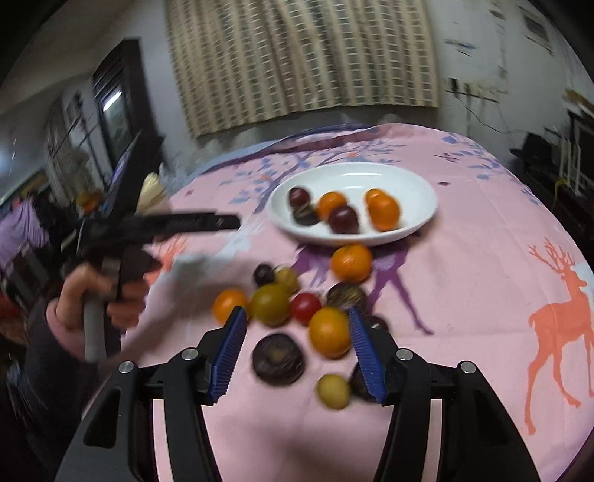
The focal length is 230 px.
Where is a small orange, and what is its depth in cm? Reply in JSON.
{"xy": [333, 200], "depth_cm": 29.0}
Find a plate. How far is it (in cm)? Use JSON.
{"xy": [353, 180], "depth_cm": 40.8}
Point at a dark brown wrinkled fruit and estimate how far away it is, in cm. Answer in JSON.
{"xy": [277, 359], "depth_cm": 16.0}
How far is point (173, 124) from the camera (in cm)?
126.9
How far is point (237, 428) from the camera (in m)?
0.133
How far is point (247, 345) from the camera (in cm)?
19.8
